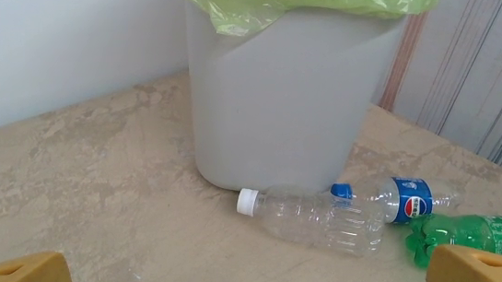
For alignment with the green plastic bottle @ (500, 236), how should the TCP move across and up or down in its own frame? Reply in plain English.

To line the gripper up with the green plastic bottle @ (500, 236) in its own frame, it should move 27.2 cm to the right and 19.3 cm down.

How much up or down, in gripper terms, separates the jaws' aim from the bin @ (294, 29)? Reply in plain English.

On the wrist cam picture, the bin @ (294, 29) is away from where the fingers aim, vertically, by 1.6 cm up.

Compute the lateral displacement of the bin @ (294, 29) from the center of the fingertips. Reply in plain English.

To line the gripper up with the bin @ (294, 29), it needs to move 4.3 cm to the right.

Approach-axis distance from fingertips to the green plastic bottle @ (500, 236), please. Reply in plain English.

Moving straight along its axis, the tool tip reaches the level of the green plastic bottle @ (500, 236) after 22.4 cm.

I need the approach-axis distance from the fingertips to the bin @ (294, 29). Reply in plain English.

Counting only the direction the gripper points, the bin @ (294, 29) is ahead of the jaw tips by 25.4 cm.

